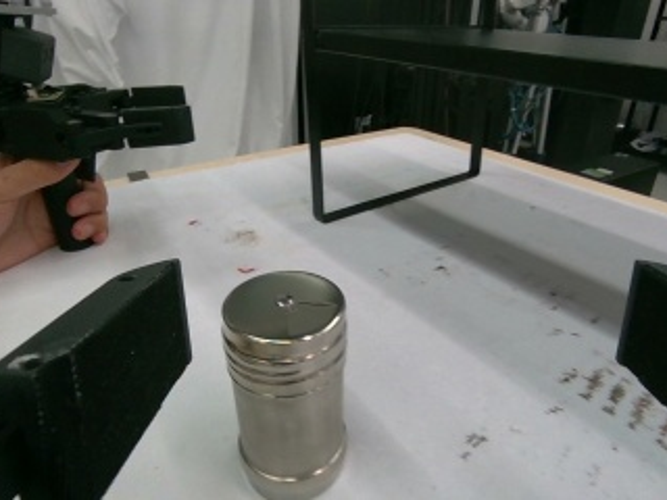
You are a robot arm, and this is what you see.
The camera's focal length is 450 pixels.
Which is closer to the camera if you compare the spot at 180,63 and the spot at 53,101? Reply in plain English. It looks like the spot at 53,101 is nearer.
Which is closer to the camera if you compare the spot at 349,48 and the spot at 428,469? Reply in plain English. It looks like the spot at 428,469 is nearer.
Quick one: depth of the spot at 565,198, in cm? Reply in plain English. Its depth is about 43.2 centimeters.
What distance separates the spot at 392,201 from the camera, in cm? Reply in plain English. The depth is 42.3 centimeters.
What is the distance between the camera and the spot at 317,211, in cm? Reply in plain English. 38.4 centimeters or so.
The spot at 428,469 to the spot at 349,48, how far, in cm? Reply in plain English. About 25.6 centimeters.
Distance, the spot at 317,211 to the spot at 392,201, in cm? Reply in plain English. Straight line: 8.0 centimeters.
